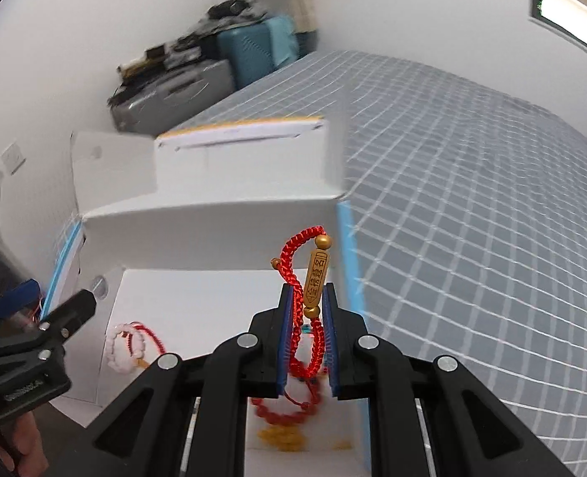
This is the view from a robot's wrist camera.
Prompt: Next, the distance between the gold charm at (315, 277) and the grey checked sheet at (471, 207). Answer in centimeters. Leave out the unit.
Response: 41.0

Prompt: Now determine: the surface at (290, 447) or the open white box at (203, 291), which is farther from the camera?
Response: open white box at (203, 291)

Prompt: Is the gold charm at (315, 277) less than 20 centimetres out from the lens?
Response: Yes

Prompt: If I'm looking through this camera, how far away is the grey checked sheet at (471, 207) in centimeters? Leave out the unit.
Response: 38.1

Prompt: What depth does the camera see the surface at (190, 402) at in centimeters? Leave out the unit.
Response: 6.4

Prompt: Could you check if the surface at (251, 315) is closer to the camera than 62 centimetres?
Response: Yes

